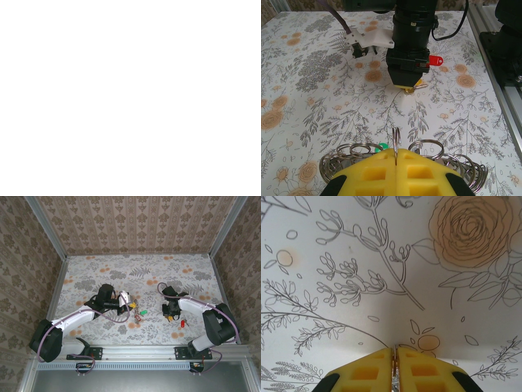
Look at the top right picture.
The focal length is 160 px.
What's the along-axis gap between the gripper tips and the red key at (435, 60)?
The approach depth from the fingertips to the red key at (435, 60) is about 0.303 meters.
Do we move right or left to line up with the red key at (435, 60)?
From the hand's current position, the red key at (435, 60) is to the right.
